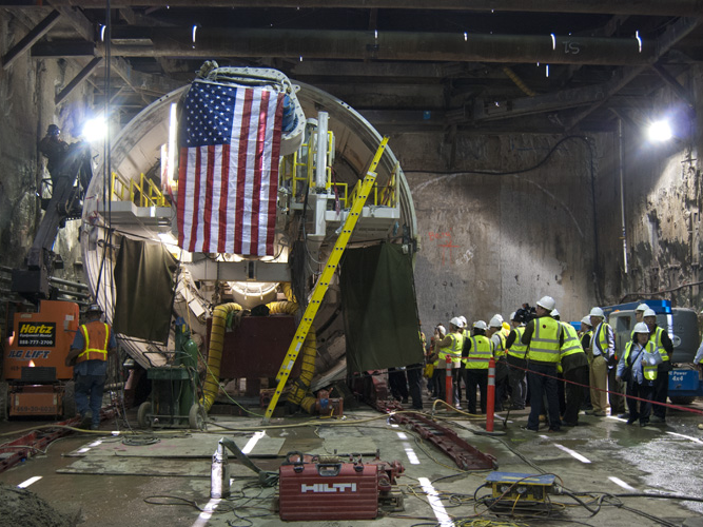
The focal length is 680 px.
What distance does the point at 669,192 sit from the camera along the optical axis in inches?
540

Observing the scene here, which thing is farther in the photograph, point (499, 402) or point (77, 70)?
point (77, 70)

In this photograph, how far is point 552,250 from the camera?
55.2ft

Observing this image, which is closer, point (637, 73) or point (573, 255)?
point (637, 73)

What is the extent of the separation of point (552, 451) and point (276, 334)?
17.1 ft

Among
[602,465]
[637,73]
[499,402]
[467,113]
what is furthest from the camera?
[467,113]

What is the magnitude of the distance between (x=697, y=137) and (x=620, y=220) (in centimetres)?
346

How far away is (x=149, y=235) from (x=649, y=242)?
1035 cm

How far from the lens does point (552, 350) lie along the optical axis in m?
8.42

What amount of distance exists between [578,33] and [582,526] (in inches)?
474

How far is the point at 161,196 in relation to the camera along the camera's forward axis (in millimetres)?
11878

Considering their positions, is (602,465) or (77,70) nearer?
(602,465)

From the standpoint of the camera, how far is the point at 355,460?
15.9 ft

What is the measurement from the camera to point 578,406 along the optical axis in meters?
8.96

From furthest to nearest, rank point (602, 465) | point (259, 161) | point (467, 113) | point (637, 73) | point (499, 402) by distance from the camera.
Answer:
point (467, 113)
point (637, 73)
point (499, 402)
point (259, 161)
point (602, 465)

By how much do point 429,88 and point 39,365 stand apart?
10939mm

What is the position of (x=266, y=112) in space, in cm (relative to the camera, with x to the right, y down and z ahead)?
(-110, -195, 871)

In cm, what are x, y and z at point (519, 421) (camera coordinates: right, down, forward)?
(233, 220, 950)

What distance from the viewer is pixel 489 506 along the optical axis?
4658mm

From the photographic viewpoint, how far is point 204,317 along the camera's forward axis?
12.4m

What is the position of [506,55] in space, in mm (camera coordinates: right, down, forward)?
(2863, -3848, 12602)

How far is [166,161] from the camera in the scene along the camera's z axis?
1055 cm

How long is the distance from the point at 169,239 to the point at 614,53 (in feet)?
28.8
